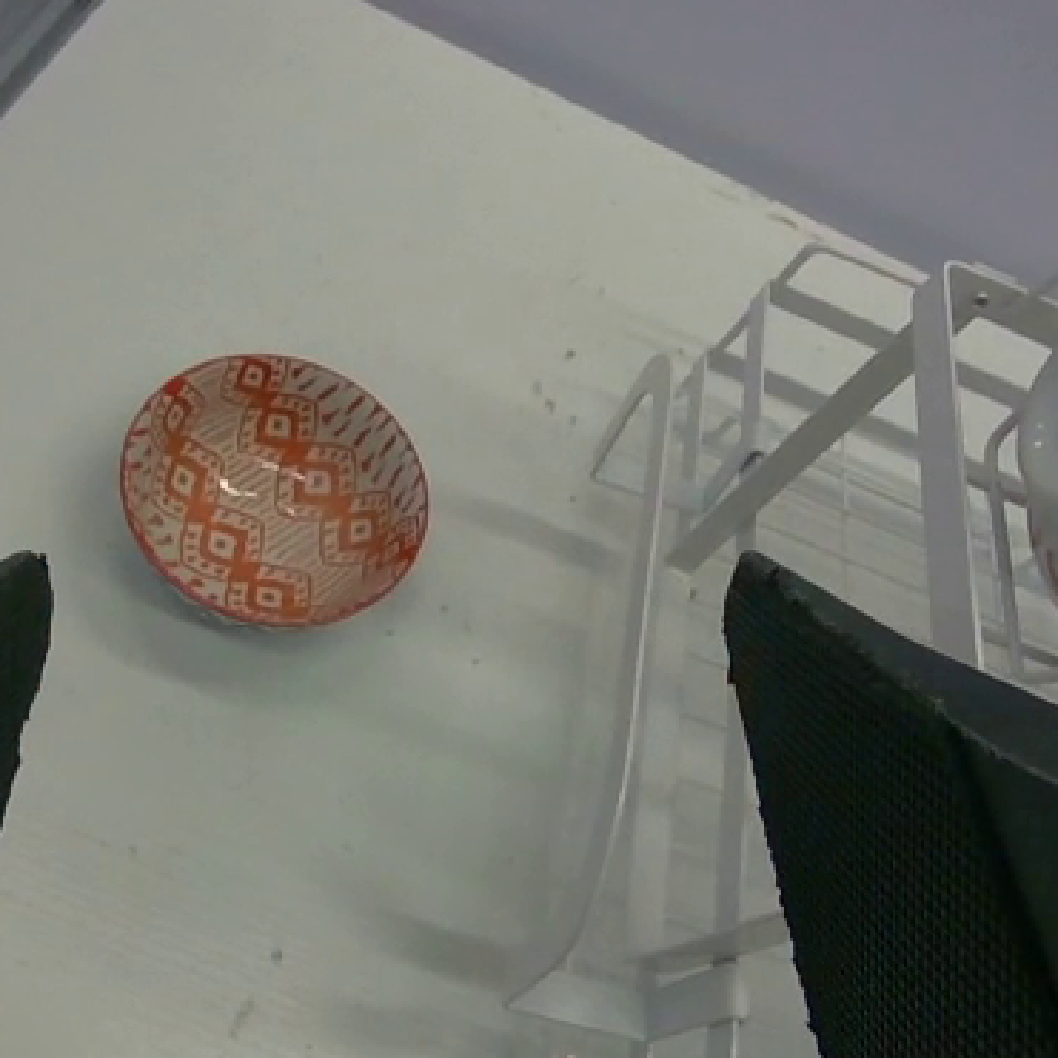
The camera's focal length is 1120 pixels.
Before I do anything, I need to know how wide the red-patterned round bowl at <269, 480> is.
11.6 cm
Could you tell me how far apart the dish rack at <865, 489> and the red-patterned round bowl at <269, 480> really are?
32.5 cm
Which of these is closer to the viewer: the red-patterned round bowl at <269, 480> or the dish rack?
the red-patterned round bowl
